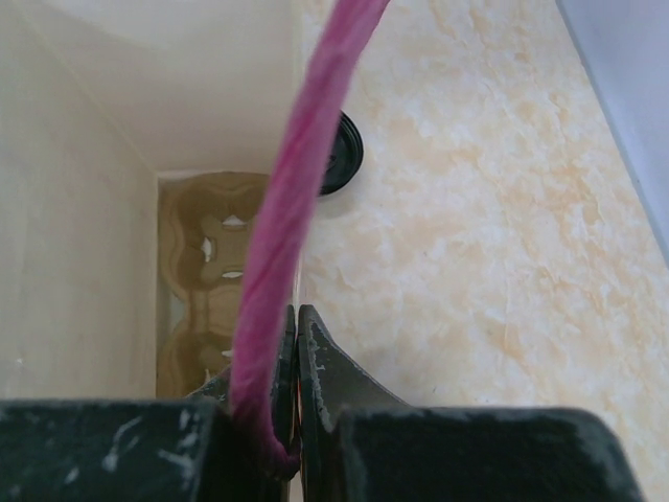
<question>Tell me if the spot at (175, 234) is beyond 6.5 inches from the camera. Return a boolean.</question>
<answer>True</answer>
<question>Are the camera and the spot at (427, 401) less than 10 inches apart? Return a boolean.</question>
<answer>False</answer>
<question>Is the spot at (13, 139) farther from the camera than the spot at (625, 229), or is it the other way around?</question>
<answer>The spot at (625, 229).</answer>
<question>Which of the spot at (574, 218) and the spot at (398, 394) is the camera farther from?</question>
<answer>The spot at (574, 218).</answer>
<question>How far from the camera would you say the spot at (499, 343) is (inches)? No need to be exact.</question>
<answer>Around 18 inches.</answer>
